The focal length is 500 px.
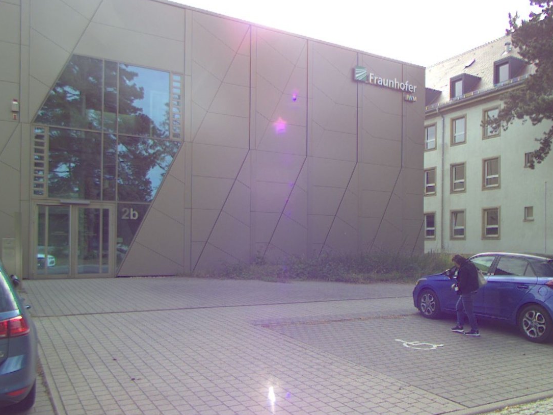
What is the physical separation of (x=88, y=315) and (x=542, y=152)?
29203 millimetres

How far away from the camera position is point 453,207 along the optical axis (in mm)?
38357

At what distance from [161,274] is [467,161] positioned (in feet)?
89.5

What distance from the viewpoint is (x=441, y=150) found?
39638mm

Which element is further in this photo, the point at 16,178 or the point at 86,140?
the point at 86,140

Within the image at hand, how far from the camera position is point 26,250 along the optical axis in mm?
16475

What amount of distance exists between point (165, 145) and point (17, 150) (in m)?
24.6

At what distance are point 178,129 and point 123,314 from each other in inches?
426

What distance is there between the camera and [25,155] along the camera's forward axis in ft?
54.6

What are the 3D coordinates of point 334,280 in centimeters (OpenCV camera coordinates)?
(199, 239, 1689)

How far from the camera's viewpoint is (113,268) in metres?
17.8

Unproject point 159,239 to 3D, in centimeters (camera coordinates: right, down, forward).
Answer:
(-431, 116, 1856)

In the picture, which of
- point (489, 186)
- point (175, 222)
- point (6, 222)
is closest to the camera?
point (6, 222)

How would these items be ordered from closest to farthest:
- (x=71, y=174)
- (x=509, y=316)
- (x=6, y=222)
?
(x=509, y=316)
(x=6, y=222)
(x=71, y=174)

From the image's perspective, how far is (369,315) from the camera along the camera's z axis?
10.3 meters

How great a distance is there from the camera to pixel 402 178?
24588 millimetres

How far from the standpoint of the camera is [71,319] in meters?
8.94

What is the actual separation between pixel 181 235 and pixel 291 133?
6419 mm

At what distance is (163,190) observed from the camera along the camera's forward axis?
740 inches

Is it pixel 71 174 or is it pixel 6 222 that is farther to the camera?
pixel 71 174

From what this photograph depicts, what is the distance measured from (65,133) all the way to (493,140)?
2983 centimetres

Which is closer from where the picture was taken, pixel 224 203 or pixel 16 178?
pixel 16 178

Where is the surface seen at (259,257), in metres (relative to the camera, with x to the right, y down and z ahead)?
(-0.66, 1.97, 20.21)
